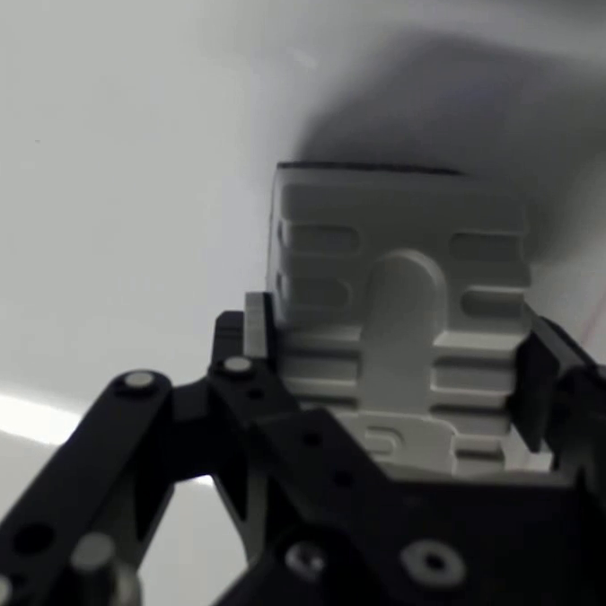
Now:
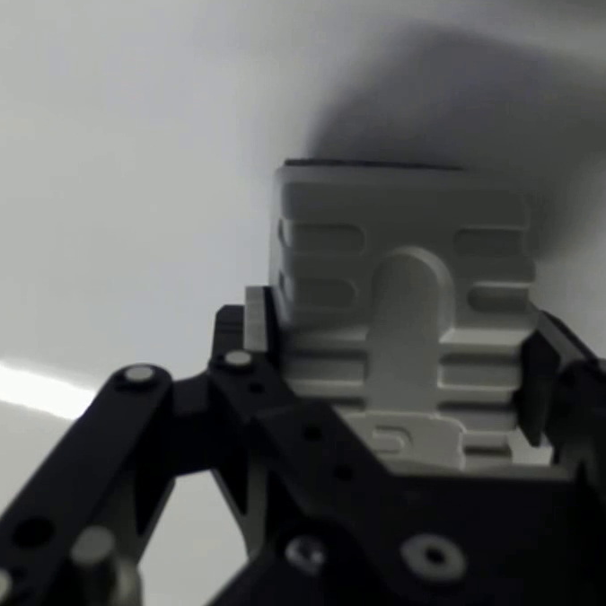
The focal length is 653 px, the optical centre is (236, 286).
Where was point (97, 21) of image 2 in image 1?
[23, 189]
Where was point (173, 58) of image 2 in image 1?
[92, 221]
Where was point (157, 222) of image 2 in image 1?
[84, 352]
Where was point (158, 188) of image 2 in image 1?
[84, 324]
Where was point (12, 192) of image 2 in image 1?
out of view
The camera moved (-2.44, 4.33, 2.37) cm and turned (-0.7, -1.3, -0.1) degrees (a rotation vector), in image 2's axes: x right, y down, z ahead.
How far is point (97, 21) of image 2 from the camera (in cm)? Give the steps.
Same point in image 1: (23, 189)
Lens distortion: small
Corrected for the turn = (23, 189) rotated by (0.7, 1.3, 0.1) degrees = (39, 181)
Disparity in y = 181 − 21 = 160 px
Pixels from centre = 181 − 286 = -105 px
Depth = (focal length × move down − pixels from centre × move ahead) ÷ disparity = (653 × 4.33 − (-105) × 2.37) ÷ 160 = (2827.49 − (-248.85)) ÷ 160 = 3076.34 ÷ 160 = 19.2 cm
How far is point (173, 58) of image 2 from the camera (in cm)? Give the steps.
Same point in image 1: (92, 221)
Lens distortion: small
Corrected for the turn = (92, 221) rotated by (0.7, 1.3, 0.1) degrees = (107, 213)
Disparity in y = 213 − 58 = 155 px
Pixels from centre = 213 − 286 = -73 px
Depth = (focal length × move down − pixels from centre × move ahead) ÷ disparity = (653 × 4.33 − (-73) × 2.37) ÷ 155 = (2827.49 − (-173.01)) ÷ 155 = 3000.5 ÷ 155 = 19.4 cm
